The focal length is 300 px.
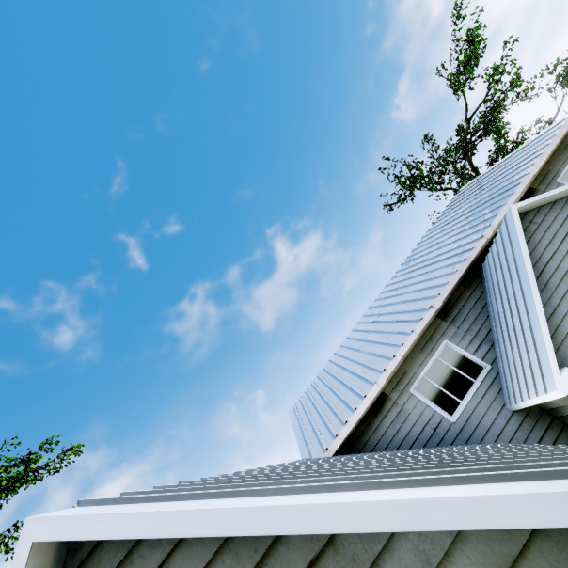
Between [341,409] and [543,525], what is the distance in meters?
8.89

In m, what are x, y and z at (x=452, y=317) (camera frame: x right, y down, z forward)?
(5.46, 1.10, 9.59)

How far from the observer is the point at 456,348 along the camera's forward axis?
9163 mm

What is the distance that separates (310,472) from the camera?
3.38 meters

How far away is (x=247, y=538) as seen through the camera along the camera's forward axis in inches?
78.4

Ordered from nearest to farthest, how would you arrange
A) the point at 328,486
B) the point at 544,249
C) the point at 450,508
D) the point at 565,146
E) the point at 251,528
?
the point at 450,508 → the point at 251,528 → the point at 328,486 → the point at 544,249 → the point at 565,146

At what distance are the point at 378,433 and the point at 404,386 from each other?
1.61 metres

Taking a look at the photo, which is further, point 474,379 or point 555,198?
point 474,379

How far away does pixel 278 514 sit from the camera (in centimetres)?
173

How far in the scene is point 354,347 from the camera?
13.1 meters

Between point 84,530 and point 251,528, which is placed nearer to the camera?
point 251,528

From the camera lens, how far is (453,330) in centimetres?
940

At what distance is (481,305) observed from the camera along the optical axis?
31.0 feet

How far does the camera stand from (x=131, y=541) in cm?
223

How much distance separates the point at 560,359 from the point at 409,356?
13.4 feet

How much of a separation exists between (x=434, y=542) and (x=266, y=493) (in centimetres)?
111

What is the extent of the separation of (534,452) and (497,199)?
34.2ft

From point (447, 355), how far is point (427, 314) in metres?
1.38

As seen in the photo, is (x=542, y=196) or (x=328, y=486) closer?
(x=328, y=486)

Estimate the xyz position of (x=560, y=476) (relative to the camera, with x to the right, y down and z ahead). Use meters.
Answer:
(1.60, 1.12, 1.70)

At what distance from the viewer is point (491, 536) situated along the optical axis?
160 cm

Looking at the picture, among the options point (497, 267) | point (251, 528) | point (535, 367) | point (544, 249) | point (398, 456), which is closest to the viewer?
point (251, 528)

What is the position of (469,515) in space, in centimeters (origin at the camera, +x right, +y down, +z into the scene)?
(92, 115, 145)
